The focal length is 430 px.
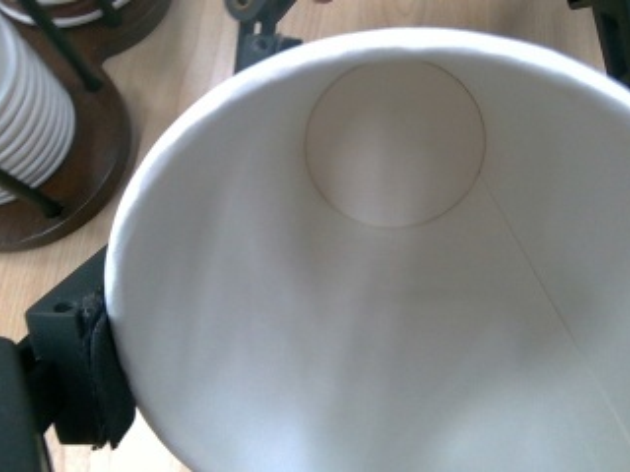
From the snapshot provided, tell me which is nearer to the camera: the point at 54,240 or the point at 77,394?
the point at 77,394

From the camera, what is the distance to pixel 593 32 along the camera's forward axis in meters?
0.239

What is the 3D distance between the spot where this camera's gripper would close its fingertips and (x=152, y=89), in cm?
16.4

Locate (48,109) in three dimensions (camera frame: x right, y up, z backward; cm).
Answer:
(-11.1, 5.3, -17.8)

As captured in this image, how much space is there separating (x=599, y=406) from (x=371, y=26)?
0.224m

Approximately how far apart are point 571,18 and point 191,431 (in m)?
0.286

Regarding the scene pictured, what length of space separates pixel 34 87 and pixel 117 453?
15.1 cm

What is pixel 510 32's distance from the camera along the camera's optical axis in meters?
0.238

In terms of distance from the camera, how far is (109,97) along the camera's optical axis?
206 millimetres

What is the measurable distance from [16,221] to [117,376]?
163 mm

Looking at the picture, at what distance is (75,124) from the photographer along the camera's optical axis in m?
0.200

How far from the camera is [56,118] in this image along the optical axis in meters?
0.185

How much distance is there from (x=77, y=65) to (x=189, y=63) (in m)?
0.055

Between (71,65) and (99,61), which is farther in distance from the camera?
(99,61)

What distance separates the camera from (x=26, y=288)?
0.191m

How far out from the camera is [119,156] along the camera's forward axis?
201 mm

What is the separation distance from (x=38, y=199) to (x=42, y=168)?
0.063ft

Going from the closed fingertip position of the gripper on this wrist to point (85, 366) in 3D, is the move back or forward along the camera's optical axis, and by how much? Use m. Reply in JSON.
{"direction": "back", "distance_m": 0.053}

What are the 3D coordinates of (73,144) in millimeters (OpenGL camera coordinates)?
(-111, 42, -198)

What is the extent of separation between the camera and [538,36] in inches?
9.34

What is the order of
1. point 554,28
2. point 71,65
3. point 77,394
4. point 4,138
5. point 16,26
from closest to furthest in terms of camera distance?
1. point 77,394
2. point 4,138
3. point 71,65
4. point 16,26
5. point 554,28

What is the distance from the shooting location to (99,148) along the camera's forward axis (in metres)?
0.199

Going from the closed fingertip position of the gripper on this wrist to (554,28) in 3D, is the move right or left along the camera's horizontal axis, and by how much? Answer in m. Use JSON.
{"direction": "right", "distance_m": 0.125}

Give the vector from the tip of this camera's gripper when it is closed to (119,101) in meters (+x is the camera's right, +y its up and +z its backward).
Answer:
(-0.105, 0.067, -0.094)

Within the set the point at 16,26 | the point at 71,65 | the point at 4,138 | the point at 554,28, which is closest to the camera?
the point at 4,138

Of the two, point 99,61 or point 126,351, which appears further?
point 99,61

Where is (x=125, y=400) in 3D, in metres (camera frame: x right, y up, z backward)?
(-0.029, -0.025, -0.065)
